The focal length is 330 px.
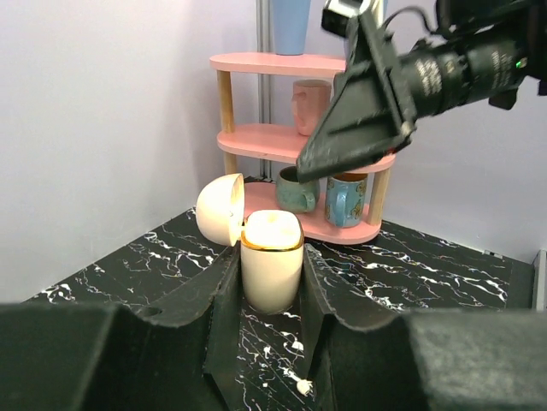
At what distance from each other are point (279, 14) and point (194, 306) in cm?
72.5

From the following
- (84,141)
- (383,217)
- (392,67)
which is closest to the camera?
(392,67)

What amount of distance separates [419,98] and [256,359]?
416mm

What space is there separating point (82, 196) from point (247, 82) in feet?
1.630

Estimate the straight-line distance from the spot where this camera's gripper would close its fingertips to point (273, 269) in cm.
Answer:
3.8

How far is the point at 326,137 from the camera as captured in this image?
24.4 cm

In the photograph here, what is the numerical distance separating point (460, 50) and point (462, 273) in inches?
20.57

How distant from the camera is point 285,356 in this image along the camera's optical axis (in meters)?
0.500

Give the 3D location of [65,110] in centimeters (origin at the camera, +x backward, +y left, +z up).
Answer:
(-55.2, 35.0, 16.5)

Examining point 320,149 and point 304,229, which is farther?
point 304,229

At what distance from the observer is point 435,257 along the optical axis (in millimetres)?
697

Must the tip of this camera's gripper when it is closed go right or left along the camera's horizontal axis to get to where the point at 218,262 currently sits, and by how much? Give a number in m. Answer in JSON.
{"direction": "left", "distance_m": 0.018}

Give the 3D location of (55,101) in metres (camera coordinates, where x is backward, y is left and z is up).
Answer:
(-0.535, 0.356, 0.174)

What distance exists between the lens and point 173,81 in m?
0.705

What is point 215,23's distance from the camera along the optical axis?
74.9 centimetres

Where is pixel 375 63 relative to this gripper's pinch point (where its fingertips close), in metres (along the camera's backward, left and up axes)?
(-0.087, -0.074, 0.122)

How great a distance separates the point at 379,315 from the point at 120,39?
0.680 metres

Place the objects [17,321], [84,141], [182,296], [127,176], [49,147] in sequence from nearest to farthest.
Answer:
[17,321] < [182,296] < [49,147] < [84,141] < [127,176]

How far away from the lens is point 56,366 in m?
0.031

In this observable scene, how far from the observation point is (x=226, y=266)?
11.2cm

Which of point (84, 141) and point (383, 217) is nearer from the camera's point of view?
point (84, 141)

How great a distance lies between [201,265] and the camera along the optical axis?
26.76 inches

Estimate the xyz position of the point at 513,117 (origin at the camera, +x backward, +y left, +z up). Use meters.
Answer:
(-0.640, -0.463, 0.176)

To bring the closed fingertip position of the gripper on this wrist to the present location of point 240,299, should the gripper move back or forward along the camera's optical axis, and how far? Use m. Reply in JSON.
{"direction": "back", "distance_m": 0.028}

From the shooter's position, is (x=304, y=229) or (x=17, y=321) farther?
(x=304, y=229)

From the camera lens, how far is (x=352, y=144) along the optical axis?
24.1cm

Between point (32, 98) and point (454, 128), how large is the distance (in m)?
0.779
